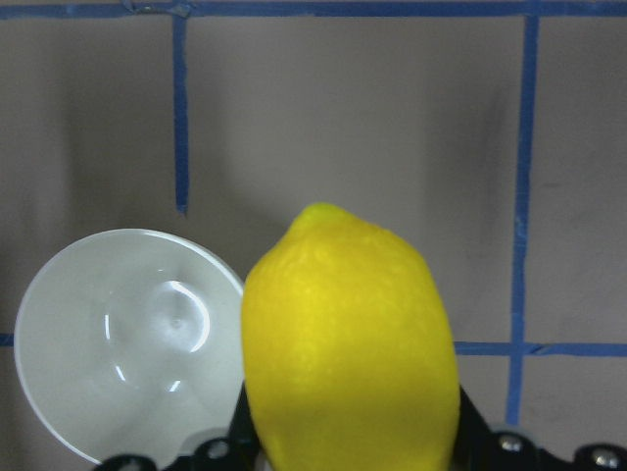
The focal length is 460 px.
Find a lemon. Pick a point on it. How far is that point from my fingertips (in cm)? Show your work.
Where the fingertips would meet: pixel (349, 399), depth ≈ 16.0 cm
Lemon: pixel (351, 368), depth ≈ 13.4 cm
Ahead = object depth - fingertip depth = 13.4 - 16.0 = -2.6 cm
Right of the fingertips ≈ -0.1 cm
Down from the fingertips ≈ -1.9 cm
Total distance = √(ahead² + right² + down²) = √((-2.6)² + (-0.1)² + (-1.9)²) = 3.2 cm
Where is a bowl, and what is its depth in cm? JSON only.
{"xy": [127, 340], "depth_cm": 34.0}
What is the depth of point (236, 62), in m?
0.320
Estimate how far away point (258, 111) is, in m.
0.324
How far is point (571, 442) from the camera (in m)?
0.343
